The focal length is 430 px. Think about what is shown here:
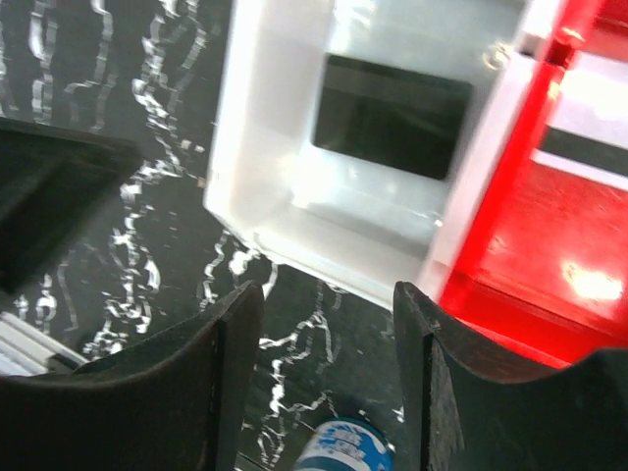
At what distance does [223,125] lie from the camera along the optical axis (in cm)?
20.2

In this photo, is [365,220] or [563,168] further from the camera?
[365,220]

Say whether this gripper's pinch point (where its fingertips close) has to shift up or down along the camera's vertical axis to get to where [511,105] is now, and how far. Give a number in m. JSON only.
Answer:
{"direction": "up", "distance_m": 0.065}

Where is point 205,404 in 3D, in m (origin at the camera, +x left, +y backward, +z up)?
(0.021, -0.085, -0.034)

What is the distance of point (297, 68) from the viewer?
0.745 ft

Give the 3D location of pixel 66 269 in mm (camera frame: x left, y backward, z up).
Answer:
(227, -407, -31)

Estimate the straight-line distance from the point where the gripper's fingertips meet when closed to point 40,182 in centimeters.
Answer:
10.7

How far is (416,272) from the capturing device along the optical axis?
250mm

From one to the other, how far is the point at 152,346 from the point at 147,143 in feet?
0.864

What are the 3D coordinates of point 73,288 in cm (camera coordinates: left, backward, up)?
(22.3, -41.1, -5.0)

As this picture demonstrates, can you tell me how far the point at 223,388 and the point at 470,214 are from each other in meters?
0.112

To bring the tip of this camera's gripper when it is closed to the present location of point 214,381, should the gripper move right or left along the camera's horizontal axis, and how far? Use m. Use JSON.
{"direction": "left", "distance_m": 0.025}

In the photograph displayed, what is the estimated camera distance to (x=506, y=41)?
0.670 feet

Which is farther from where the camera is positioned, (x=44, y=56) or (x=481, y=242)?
(x=44, y=56)

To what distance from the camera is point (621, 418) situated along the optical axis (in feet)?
0.097

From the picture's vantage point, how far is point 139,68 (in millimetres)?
303

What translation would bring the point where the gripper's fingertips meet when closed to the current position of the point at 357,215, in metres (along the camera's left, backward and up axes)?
(-0.024, -0.115, 0.032)

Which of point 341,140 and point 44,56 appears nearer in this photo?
point 341,140

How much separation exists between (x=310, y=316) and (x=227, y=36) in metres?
0.193

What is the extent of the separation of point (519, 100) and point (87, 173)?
0.162 meters

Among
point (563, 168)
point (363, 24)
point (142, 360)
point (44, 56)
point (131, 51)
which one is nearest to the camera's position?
point (142, 360)

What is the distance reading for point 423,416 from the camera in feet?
0.281

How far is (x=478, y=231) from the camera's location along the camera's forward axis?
16.8cm

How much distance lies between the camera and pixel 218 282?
33.4 cm

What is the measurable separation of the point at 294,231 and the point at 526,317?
0.144 metres

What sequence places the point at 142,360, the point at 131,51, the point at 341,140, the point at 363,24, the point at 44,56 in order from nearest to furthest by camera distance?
the point at 142,360 < the point at 363,24 < the point at 341,140 < the point at 131,51 < the point at 44,56

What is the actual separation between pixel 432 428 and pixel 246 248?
247mm
